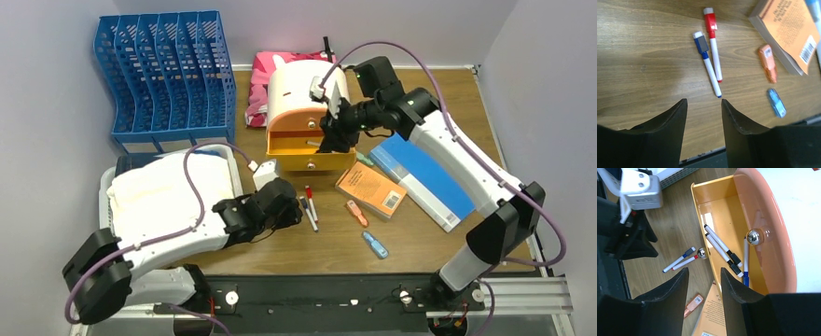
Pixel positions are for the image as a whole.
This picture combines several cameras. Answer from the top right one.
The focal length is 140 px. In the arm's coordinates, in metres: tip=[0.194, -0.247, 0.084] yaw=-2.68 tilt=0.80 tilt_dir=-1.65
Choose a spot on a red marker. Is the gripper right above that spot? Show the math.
Red marker: pixel (713, 45)
Spot straight below the gripper: (684, 89)
Gap right in the picture ≈ 0.045 m
Gap up in the picture ≈ 0.066 m
Picture right, in the arm's axes = (cos(yaw), sin(yaw)) = (cos(-2.68), sin(-2.68)) = (-0.895, -0.445)
Picture up, in the arm's axes = (-sin(yaw), cos(yaw)) = (0.445, -0.895)
Move = gap right × picture right + gap up × picture up = 0.045 × (-0.895, -0.445) + 0.066 × (0.445, -0.895) = (-0.011, -0.079) m
New position = tip + move = (0.194, -0.247) + (-0.011, -0.079) = (0.183, -0.326) m
Distance to move = √((-0.011)² + (-0.079)²) = 0.080 m
Lined up (within 0.02 m)? 0.080 ≥ 0.02, so no
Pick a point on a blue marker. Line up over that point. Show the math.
Blue marker: pixel (707, 64)
Spot straight below the gripper: (684, 89)
Gap right in the picture ≈ 0.036 m
Gap up in the picture ≈ 0.036 m
Picture right, in the arm's axes = (cos(yaw), sin(yaw)) = (cos(-2.68), sin(-2.68)) = (-0.895, -0.445)
Picture up, in the arm's axes = (-sin(yaw), cos(yaw)) = (0.445, -0.895)
Move = gap right × picture right + gap up × picture up = 0.036 × (-0.895, -0.445) + 0.036 × (0.445, -0.895) = (-0.016, -0.048) m
New position = tip + move = (0.194, -0.247) + (-0.016, -0.048) = (0.178, -0.295) m
Distance to move = √((-0.016)² + (-0.048)²) = 0.051 m
Lined up before the move (within 0.02 m)? 0.051 ≥ 0.02, so no
